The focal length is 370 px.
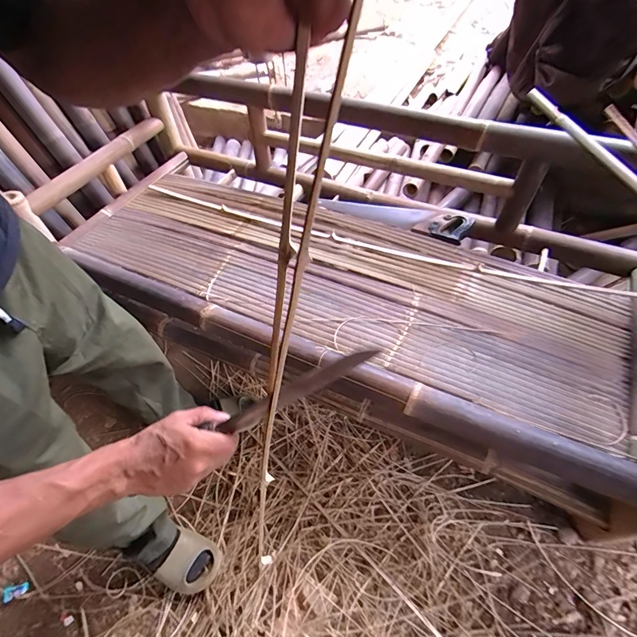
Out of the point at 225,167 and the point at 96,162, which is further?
the point at 225,167

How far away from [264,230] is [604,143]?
844mm

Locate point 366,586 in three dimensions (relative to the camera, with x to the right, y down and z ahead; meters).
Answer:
(0.104, 0.579, 0.801)

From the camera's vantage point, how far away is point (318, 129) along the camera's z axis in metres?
1.158

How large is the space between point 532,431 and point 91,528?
798 mm

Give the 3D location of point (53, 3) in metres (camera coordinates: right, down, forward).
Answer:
(-0.191, -0.227, 0.267)

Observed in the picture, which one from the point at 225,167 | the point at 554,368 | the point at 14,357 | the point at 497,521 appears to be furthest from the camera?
the point at 225,167

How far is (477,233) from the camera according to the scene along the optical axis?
1.119 metres

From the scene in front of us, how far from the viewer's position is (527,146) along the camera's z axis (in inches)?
35.17

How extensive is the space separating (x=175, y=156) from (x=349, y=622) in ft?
5.017

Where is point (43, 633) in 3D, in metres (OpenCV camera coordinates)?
(-0.595, 0.682, 0.801)

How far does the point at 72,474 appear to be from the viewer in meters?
0.351

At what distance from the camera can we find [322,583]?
0.810 metres

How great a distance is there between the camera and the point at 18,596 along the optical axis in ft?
2.763

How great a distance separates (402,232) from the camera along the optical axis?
1072 mm

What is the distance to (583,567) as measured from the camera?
2.710 ft

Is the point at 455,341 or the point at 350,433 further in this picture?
the point at 350,433

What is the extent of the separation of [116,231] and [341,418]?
910 millimetres

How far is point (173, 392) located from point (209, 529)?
1.178ft

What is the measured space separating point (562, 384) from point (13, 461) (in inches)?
37.27

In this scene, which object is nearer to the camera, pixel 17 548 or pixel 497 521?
pixel 17 548

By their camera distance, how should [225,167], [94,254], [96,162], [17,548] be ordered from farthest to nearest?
1. [225,167]
2. [96,162]
3. [94,254]
4. [17,548]

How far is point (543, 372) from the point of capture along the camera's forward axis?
0.796 metres
